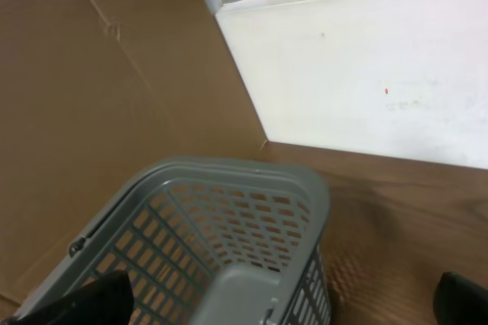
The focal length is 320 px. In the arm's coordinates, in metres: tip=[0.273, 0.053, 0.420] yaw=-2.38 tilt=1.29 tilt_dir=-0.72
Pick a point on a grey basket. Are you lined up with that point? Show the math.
Grey basket: at (210, 225)
Going straight down, the gripper lands: below the picture
Error right in the picture ≈ -0.199 m
Error up in the picture ≈ 0.275 m
Picture right, in the arm's axes = (cos(yaw), sin(yaw)) = (cos(-2.38), sin(-2.38)) = (-0.724, -0.690)
Picture up, in the arm's axes = (-sin(yaw), cos(yaw)) = (0.690, -0.724)
Move = error right × picture right + error up × picture up = -0.199 × (-0.724, -0.690) + 0.275 × (0.690, -0.724) = (0.334, -0.062) m
Goal = tip + move = (0.273, 0.053) + (0.334, -0.062) = (0.607, -0.009) m
Distance to move = √(0.334² + (-0.062)²) = 0.340 m
Lined up (within 0.02 m)? 0.340 ≥ 0.02, so no
